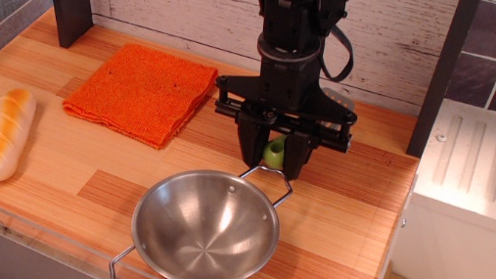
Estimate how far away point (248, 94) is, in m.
0.417
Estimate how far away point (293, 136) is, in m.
0.412
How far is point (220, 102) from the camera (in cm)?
44.0
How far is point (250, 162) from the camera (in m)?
0.454
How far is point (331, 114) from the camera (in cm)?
39.8
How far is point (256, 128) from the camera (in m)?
0.431
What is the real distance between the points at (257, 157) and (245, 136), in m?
0.030
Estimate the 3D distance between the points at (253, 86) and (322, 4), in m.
0.094
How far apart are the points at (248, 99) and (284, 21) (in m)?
0.082
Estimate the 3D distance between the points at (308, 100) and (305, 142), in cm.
2.9
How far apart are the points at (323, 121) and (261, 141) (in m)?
0.053
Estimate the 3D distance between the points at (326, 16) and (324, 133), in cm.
8.9
